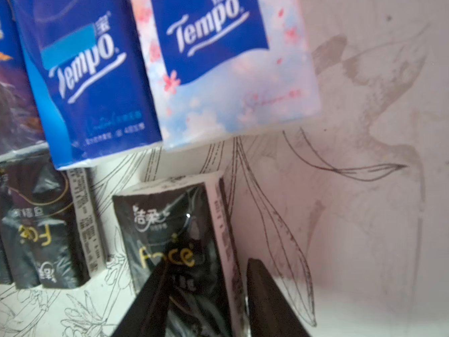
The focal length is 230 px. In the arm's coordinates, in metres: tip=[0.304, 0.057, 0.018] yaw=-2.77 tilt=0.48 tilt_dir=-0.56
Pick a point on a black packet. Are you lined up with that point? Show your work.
Black packet: pixel (171, 226)
Going straight down, the gripper lands at: (210, 274)
Offset right in the image ~ -0.012 m
Offset up in the image ~ 0.023 m
Image right, in the arm's axes = (cos(yaw), sin(yaw)) = (cos(-2.77), sin(-2.77)) = (-0.932, -0.363)
Image up, in the arm's axes = (-sin(yaw), cos(yaw)) = (0.363, -0.932)
Move = offset right * image right + offset up * image up = -0.012 * (-0.932, -0.363) + 0.023 * (0.363, -0.932) = (0.020, -0.017) m
New position = tip + move = (0.304, 0.057) + (0.020, -0.017) = (0.324, 0.040) m
Length of the move = sqrt(0.020**2 + (-0.017)**2) = 0.026 m
Lined up (within 0.02 m)? 0.026 >= 0.02, so no
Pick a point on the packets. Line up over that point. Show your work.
Packets: pixel (89, 64)
Going straight down, the gripper lands at: (210, 274)
Offset right in the image ~ -0.039 m
Offset up in the image ~ 0.079 m
Image right, in the arm's axes = (cos(yaw), sin(yaw)) = (cos(-2.77), sin(-2.77)) = (-0.932, -0.363)
Image up, in the arm's axes = (-sin(yaw), cos(yaw)) = (0.363, -0.932)
Move = offset right * image right + offset up * image up = -0.039 * (-0.932, -0.363) + 0.079 * (0.363, -0.932) = (0.065, -0.059) m
New position = tip + move = (0.304, 0.057) + (0.065, -0.059) = (0.369, -0.002) m
Length of the move = sqrt(0.065**2 + (-0.059)**2) = 0.088 m
Already lined up (within 0.02 m)? 0.088 >= 0.02, so no
